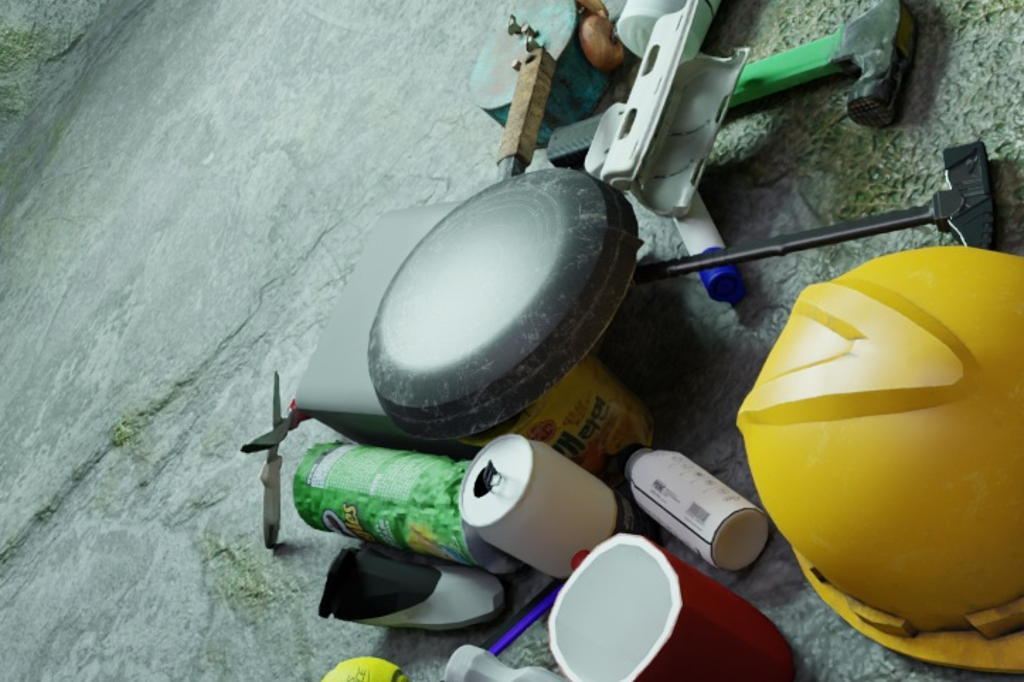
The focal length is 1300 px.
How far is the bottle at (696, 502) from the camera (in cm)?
75.6
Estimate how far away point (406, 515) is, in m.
0.876
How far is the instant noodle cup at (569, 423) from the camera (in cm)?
81.8
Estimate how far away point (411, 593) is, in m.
0.856
